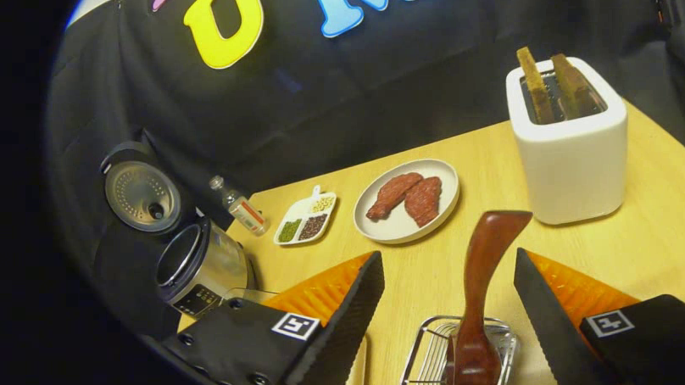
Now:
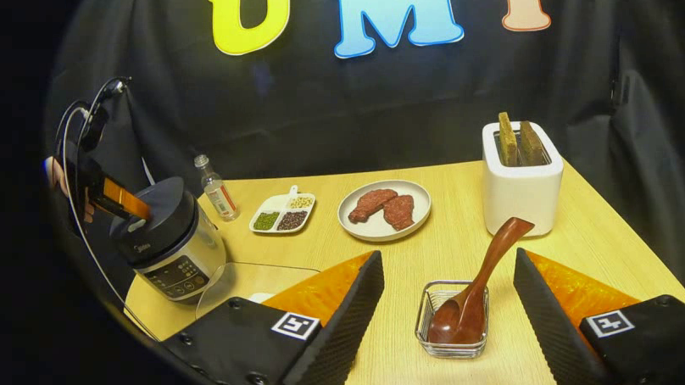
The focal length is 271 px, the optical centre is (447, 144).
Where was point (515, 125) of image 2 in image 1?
[546, 65]
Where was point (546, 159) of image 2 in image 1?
[598, 104]
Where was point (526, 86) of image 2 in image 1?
[557, 17]
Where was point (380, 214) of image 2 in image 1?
[401, 206]
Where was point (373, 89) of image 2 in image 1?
[376, 61]
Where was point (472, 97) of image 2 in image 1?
[495, 43]
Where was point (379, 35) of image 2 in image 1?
[364, 1]
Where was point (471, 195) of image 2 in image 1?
[511, 165]
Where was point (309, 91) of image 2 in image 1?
[309, 80]
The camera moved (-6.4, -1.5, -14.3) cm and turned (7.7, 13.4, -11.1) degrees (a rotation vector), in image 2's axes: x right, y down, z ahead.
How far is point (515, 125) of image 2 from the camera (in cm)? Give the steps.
Match in image 1: (546, 65)
Lens distortion: too large to triangulate
Estimated depth ≈ 53.8 cm
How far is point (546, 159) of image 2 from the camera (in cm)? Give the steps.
Match in image 1: (598, 104)
Lens distortion: too large to triangulate
Estimated depth ≈ 44.0 cm
